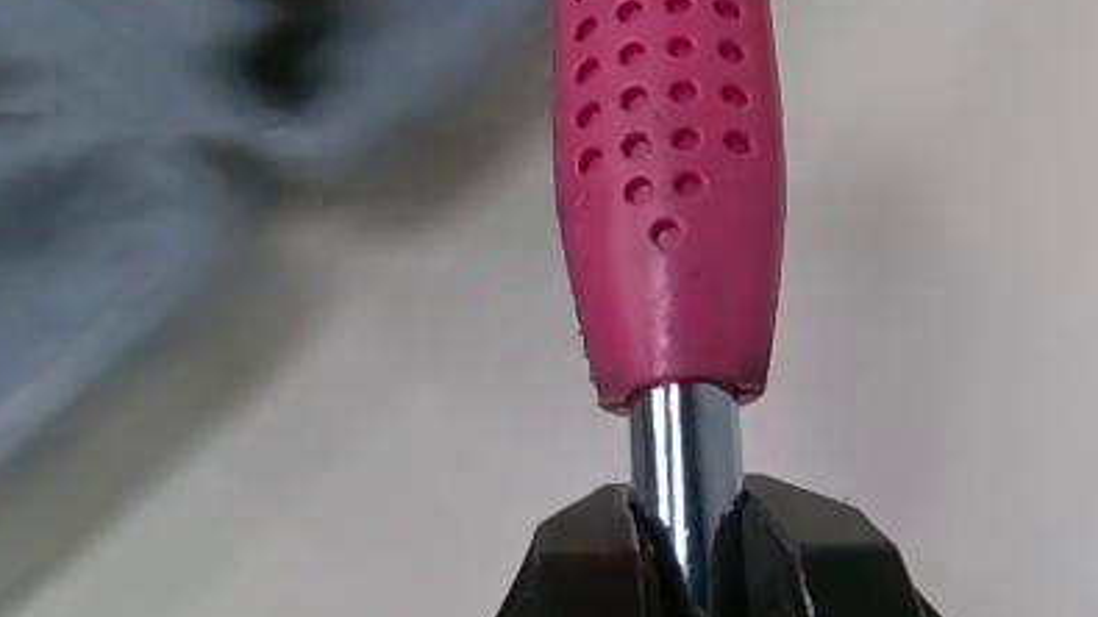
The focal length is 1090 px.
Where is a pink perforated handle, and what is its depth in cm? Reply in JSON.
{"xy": [665, 95], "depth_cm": 9.8}
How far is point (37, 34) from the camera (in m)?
0.188
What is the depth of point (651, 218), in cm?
9.6
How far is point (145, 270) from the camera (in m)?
0.178
